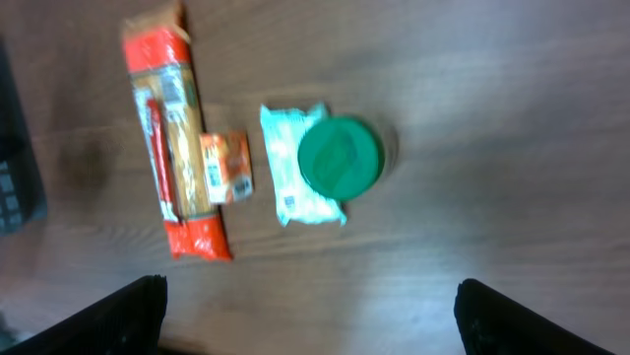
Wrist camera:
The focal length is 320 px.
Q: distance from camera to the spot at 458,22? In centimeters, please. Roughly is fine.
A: about 26 cm
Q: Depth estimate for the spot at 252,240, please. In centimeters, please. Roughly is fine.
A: about 40 cm
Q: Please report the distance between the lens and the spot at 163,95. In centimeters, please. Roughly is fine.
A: about 37 cm
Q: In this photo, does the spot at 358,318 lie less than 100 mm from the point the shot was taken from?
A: no
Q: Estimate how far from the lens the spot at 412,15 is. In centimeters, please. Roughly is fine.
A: about 28 cm
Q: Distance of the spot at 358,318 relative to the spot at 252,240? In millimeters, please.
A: about 156 mm
